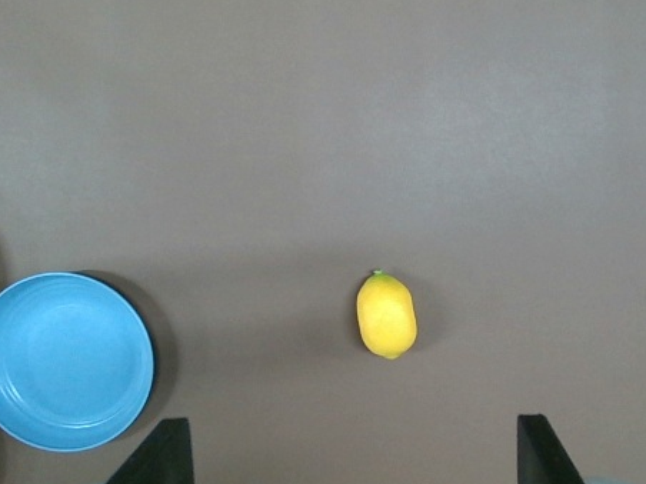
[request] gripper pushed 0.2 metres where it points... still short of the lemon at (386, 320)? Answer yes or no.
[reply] yes
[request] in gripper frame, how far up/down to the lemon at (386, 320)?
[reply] down by 0.083 metres
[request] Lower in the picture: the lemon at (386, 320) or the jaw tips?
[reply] the jaw tips
